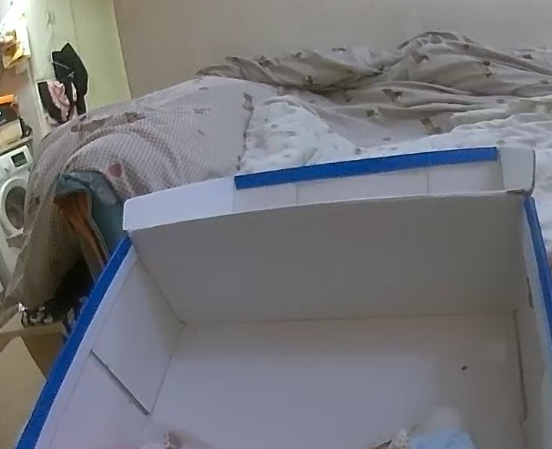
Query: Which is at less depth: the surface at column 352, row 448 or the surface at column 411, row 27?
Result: the surface at column 352, row 448
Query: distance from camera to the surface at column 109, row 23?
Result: approximately 12.0 ft
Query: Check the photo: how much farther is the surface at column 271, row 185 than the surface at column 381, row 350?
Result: approximately 0.8 ft
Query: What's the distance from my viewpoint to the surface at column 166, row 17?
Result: approximately 5.9 ft
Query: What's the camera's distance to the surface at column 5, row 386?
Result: approximately 5.3 ft
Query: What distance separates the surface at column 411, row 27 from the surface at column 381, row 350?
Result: approximately 5.1 ft
